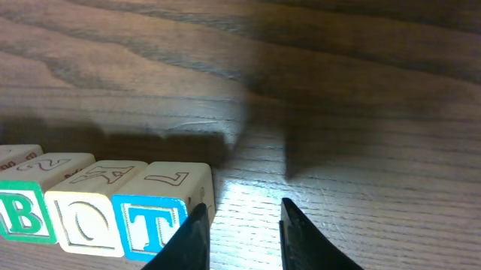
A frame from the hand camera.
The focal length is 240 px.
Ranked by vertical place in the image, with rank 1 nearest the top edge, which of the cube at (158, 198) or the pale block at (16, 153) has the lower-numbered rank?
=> the pale block
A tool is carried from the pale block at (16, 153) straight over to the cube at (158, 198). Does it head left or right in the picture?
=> right
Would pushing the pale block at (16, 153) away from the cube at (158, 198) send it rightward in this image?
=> no
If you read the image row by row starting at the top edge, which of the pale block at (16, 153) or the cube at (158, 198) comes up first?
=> the pale block
